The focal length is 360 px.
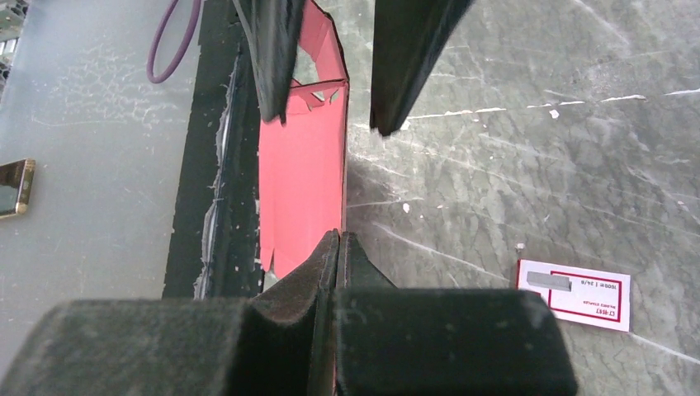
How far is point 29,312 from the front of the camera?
1.394 feet

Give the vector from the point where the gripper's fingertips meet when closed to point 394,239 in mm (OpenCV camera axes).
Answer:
(39, 18, 158)

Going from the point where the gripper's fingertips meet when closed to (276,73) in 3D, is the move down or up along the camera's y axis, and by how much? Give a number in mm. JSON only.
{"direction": "up", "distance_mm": 54}

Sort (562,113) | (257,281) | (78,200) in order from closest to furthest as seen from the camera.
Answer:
(562,113), (257,281), (78,200)

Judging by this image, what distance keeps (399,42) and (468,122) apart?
205 mm

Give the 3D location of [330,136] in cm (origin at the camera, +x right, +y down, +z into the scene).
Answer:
(-1.2, -2.8, 16.8)

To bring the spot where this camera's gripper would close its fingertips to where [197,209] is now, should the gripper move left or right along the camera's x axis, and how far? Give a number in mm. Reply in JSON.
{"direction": "left", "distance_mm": 161}

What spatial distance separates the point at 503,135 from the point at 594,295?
13.7 centimetres

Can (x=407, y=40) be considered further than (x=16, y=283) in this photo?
No

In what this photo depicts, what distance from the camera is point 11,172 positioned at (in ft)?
1.562

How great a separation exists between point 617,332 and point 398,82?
243mm

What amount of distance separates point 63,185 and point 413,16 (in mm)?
526

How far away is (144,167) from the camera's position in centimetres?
41.7

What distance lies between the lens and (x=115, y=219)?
1.356 feet

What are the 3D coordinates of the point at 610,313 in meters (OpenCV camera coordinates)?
(0.168, 0.077, 0.235)

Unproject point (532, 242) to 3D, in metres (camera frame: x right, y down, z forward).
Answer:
(0.134, 0.036, 0.273)

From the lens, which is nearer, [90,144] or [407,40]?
[407,40]

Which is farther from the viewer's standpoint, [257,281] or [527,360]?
[257,281]

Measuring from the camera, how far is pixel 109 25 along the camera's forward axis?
507mm

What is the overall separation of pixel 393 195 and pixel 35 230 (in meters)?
0.467

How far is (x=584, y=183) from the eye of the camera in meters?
0.271

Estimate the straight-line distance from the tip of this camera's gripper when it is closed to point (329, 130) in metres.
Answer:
0.053

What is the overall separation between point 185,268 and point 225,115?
168mm

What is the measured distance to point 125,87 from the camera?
1.520ft

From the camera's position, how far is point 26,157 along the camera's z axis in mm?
497

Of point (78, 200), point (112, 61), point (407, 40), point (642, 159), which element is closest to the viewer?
point (407, 40)

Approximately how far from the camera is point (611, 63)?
285 millimetres
